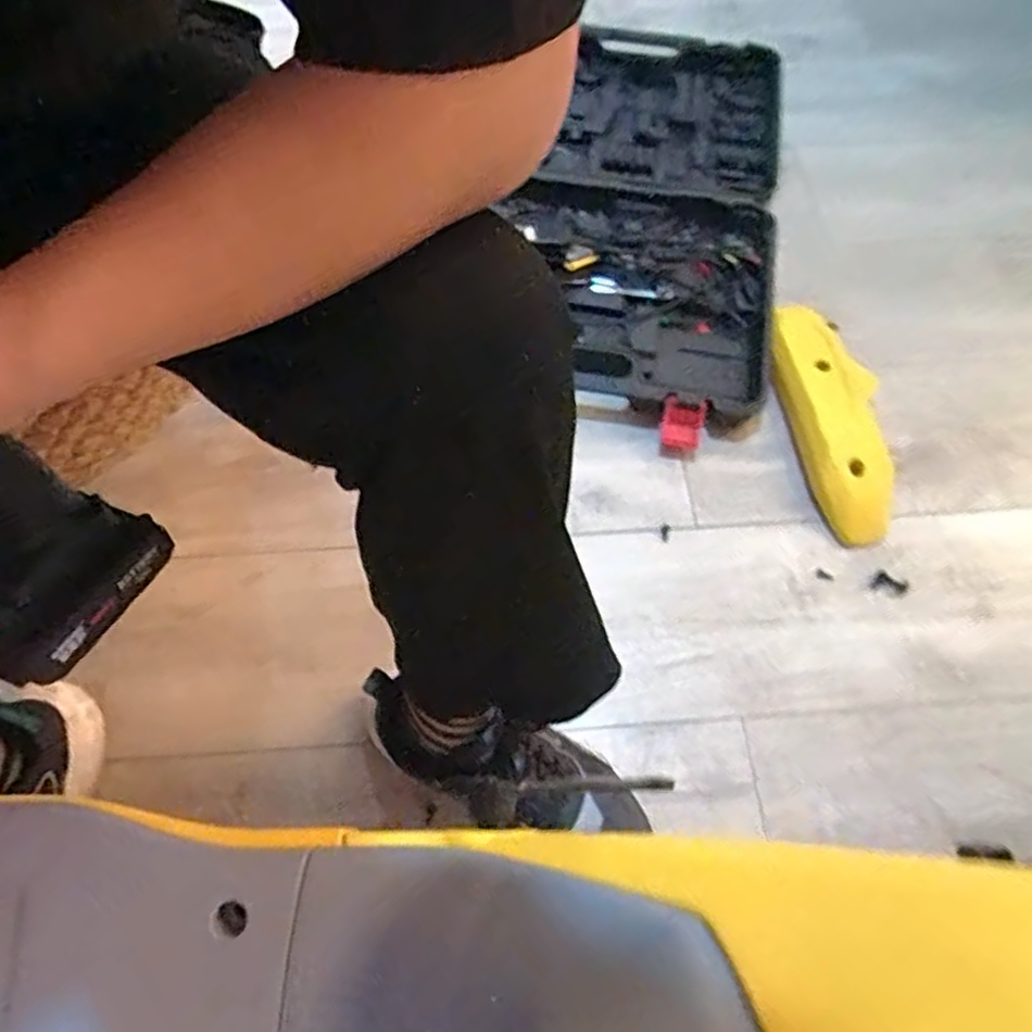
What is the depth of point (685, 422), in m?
0.804
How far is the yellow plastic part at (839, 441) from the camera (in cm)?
82.4
